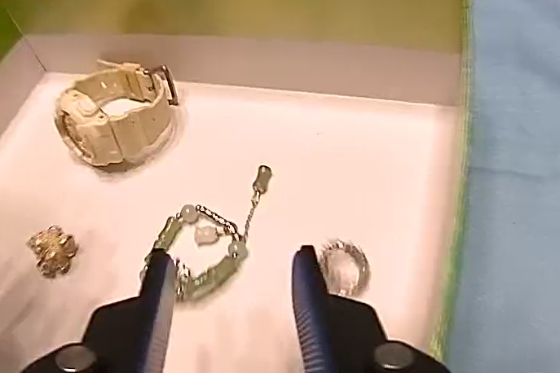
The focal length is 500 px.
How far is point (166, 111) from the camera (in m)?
0.26
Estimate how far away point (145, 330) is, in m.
0.09
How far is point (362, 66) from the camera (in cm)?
24.1
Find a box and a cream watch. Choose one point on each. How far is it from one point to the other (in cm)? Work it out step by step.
Box: pixel (328, 85), depth ≈ 25.9 cm
Cream watch: pixel (102, 139), depth ≈ 24.7 cm
Offset in the image plane ≈ 11.9 cm
Depth offset = 25.9 − 24.7 = 1.2 cm
Total distance = √(offset in the image plane² + depth offset²) = √(11.9² + 1.2²) = 12.0 cm
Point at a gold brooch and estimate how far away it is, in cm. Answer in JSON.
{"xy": [51, 246], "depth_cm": 23.1}
